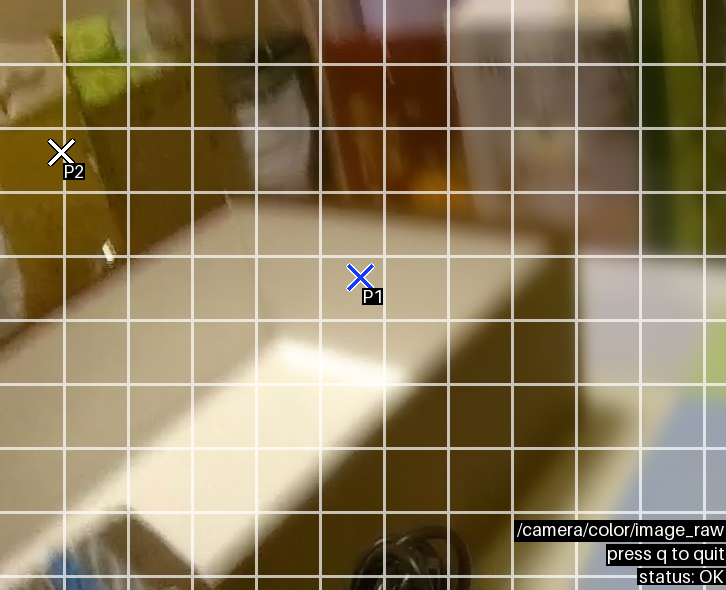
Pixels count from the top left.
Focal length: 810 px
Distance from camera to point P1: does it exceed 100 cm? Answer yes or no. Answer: no
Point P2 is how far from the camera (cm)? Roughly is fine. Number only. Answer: 116
